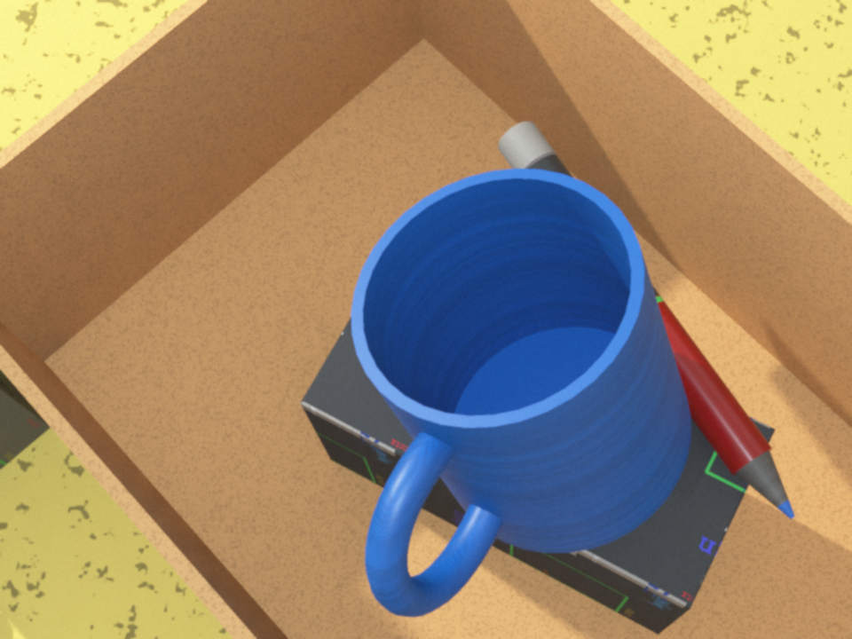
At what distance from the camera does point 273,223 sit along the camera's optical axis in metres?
0.497

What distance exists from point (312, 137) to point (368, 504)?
145 mm

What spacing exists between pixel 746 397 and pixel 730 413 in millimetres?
100

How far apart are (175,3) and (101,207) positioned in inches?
5.28

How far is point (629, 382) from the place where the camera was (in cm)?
30.2

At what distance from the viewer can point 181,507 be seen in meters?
0.464

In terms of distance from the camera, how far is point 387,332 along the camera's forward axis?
334 mm

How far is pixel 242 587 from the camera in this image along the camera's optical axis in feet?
1.468

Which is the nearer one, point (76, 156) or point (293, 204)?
point (76, 156)

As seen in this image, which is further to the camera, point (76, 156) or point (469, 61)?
point (469, 61)

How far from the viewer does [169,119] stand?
0.426m

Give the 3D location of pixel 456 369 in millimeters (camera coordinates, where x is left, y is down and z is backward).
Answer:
(-9, 14, -377)

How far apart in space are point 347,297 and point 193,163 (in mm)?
75

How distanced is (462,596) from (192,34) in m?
0.206

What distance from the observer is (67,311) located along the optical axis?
469 millimetres

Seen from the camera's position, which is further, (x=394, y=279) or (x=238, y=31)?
(x=238, y=31)

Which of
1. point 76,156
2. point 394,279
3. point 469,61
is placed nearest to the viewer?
point 394,279

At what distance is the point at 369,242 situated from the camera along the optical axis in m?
0.492

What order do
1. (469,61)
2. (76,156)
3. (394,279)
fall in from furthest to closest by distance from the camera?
(469,61), (76,156), (394,279)

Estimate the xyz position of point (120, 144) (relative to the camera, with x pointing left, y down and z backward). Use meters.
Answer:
(0.097, -0.055, -0.416)

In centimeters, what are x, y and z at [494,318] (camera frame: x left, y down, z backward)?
(-2.0, 0.0, -37.5)

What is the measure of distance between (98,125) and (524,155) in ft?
0.426

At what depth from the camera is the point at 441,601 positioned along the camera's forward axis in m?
0.328
